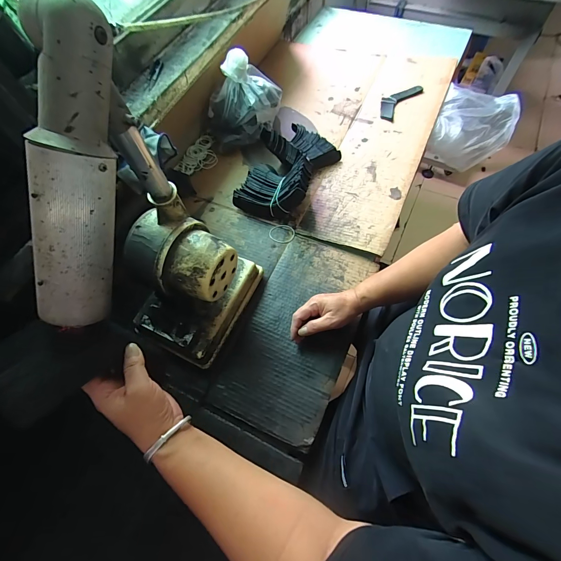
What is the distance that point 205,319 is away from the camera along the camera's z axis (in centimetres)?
53.6

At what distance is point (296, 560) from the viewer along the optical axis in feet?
0.863

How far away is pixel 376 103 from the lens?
0.815 meters

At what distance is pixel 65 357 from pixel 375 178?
0.665 m

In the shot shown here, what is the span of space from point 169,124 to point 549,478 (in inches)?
35.90

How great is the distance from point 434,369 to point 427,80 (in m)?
0.854

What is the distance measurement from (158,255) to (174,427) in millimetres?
227

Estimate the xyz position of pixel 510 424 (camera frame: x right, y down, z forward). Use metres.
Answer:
(0.155, 0.097, 0.206)

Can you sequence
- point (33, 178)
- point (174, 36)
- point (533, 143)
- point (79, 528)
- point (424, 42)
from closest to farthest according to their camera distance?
point (33, 178) < point (79, 528) < point (174, 36) < point (424, 42) < point (533, 143)

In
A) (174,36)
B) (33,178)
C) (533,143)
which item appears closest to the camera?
(33,178)

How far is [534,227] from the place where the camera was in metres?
0.251

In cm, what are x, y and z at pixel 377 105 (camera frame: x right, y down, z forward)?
(25.9, -46.7, 81.2)

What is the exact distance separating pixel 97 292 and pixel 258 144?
0.620 metres

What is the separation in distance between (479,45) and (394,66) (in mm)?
1110

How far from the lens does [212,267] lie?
0.432m

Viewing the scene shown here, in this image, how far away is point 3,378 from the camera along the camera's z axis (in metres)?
0.280

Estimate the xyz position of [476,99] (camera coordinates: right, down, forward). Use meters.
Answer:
(0.510, -0.470, 0.792)

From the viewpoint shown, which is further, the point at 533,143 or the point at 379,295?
the point at 533,143

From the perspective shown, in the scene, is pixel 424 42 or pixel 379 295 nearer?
pixel 379 295

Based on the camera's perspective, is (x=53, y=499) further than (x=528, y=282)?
Yes

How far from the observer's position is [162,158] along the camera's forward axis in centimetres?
58.0

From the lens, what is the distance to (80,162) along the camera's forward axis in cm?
24.4

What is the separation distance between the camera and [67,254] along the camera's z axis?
268mm
